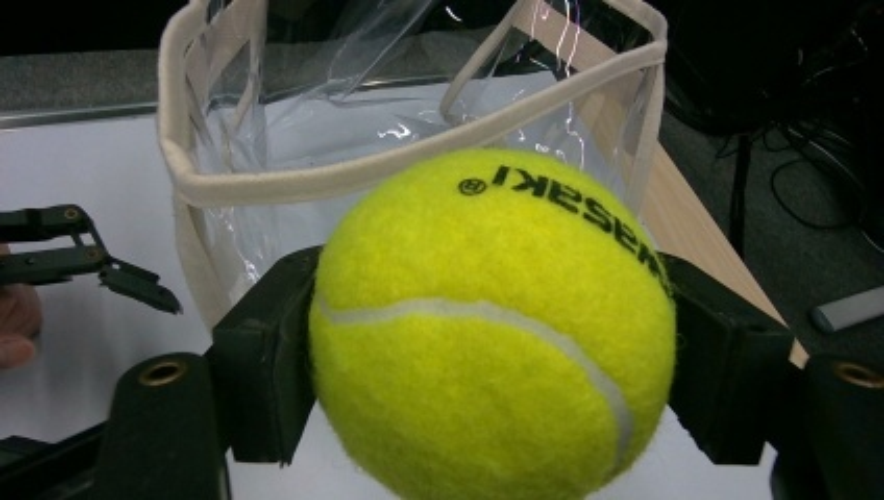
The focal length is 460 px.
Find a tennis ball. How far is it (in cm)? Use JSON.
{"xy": [493, 313], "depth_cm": 6.1}
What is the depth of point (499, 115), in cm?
15.5
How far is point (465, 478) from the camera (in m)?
0.063
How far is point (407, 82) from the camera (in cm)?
41.8
